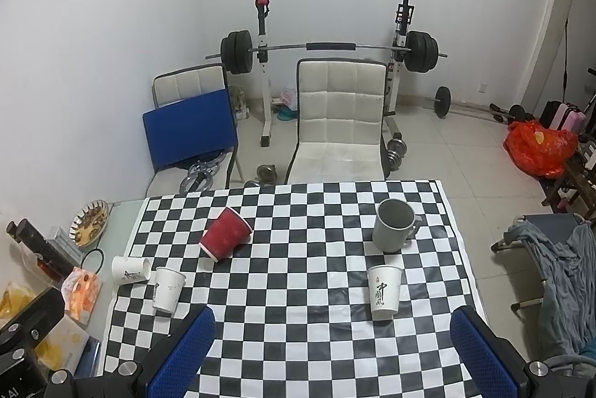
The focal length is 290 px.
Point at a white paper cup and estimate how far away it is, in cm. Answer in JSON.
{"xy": [130, 269], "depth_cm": 53.8}
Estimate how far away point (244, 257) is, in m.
0.64
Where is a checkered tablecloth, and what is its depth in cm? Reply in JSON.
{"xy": [316, 356], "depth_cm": 51.1}
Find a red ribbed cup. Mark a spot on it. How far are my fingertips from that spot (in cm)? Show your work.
Where the fingertips would meet: at (334, 304), depth ≈ 12.9 cm
Red ribbed cup: at (225, 232), depth ≈ 59.9 cm
Ahead = object depth − fingertip depth = 59.9 − 12.9 = 47.0 cm
Right of the fingertips ≈ -23.7 cm
Down from the fingertips ≈ -2.2 cm
Total distance = √(ahead² + right² + down²) = √(47.0² + (-23.7)² + (-2.2)²) = 52.7 cm
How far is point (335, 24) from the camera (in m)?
1.80
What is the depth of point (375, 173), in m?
1.25
